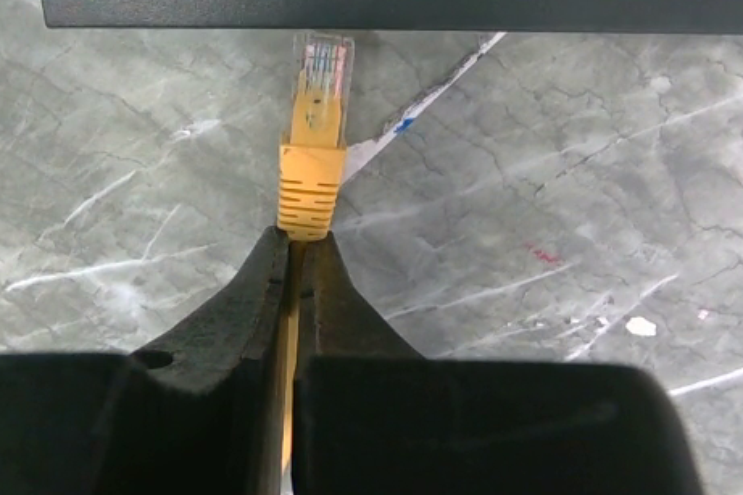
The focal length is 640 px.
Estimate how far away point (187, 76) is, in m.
0.135
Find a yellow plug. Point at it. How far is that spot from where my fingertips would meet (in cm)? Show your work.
Where the fingertips would meet: at (299, 244), depth ~ 14.9 cm
Yellow plug: at (315, 144), depth ~ 12.6 cm
Forward = object depth - fingertip depth = 12.6 - 14.9 = -2.3 cm
Right of the fingertips ~ 0.4 cm
Down from the fingertips ~ -2.3 cm
Straight-line distance = sqrt(forward**2 + right**2 + down**2) = sqrt((-2.3)**2 + 0.4**2 + (-2.3)**2) = 3.3 cm
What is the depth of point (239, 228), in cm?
15.1
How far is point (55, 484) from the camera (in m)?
0.030
